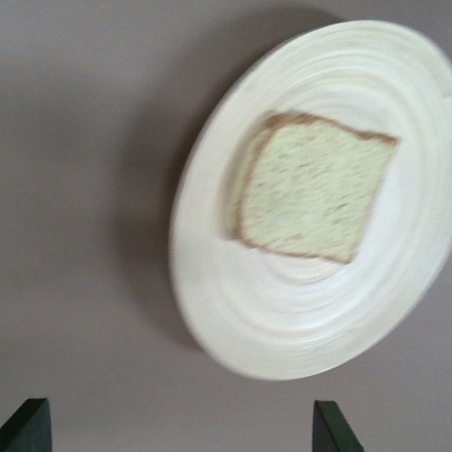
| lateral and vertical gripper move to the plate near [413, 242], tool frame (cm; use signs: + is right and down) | 22, -5 |
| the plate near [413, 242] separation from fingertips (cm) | 37 |
